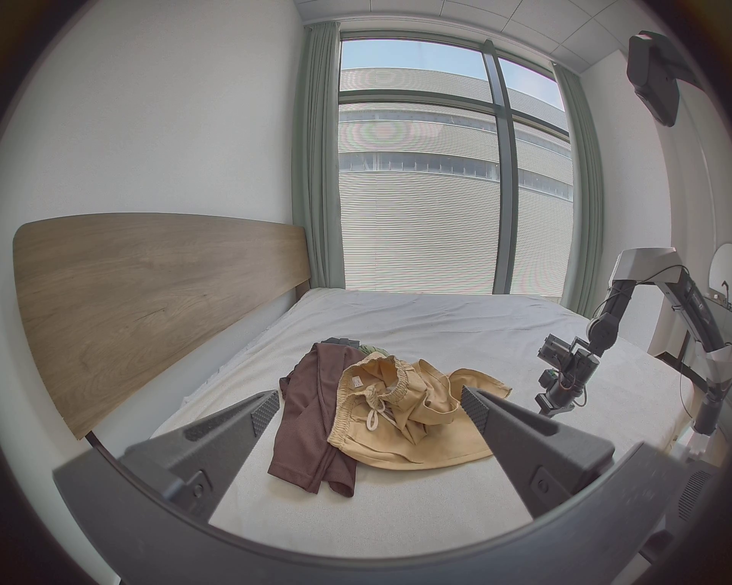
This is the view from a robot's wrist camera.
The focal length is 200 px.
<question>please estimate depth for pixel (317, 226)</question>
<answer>134.9 centimeters</answer>
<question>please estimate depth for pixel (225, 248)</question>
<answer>61.3 centimeters</answer>
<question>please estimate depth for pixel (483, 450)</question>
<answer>29.0 centimeters</answer>
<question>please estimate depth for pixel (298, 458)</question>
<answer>26.7 centimeters</answer>
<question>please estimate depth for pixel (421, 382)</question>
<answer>38.3 centimeters</answer>
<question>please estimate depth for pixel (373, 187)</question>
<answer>141.5 centimeters</answer>
